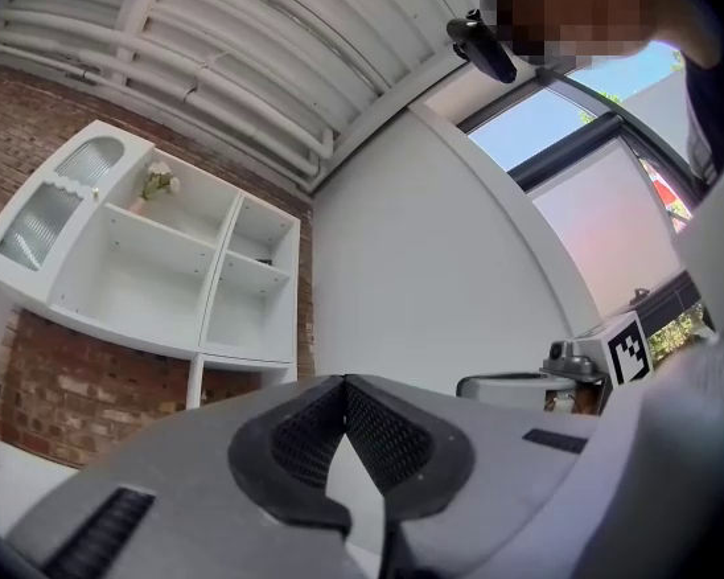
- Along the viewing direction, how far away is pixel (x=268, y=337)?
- About 30.1 in.
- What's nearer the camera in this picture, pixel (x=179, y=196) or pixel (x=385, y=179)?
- Pixel (x=179, y=196).
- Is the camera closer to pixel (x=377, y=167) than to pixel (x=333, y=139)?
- Yes.
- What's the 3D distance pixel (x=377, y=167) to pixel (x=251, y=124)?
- About 34.6 in.
